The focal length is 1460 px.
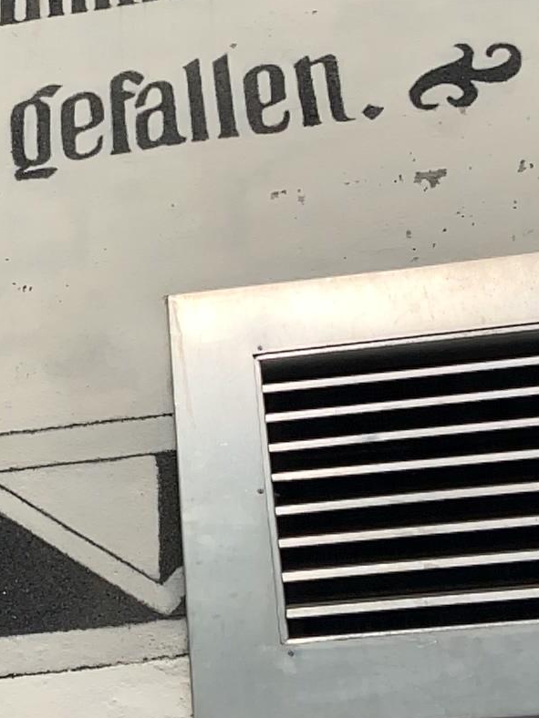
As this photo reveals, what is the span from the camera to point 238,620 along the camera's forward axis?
5.05 feet

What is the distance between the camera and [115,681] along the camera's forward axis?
154 centimetres

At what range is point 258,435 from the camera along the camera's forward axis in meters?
1.70

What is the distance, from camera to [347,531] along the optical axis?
5.35 ft

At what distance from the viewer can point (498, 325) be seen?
174 cm

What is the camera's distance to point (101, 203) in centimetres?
187

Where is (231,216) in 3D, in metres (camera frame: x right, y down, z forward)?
(-0.05, -0.18, 1.85)

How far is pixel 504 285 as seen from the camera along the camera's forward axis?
175cm

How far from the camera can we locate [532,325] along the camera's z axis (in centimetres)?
174

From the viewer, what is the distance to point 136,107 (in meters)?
1.95
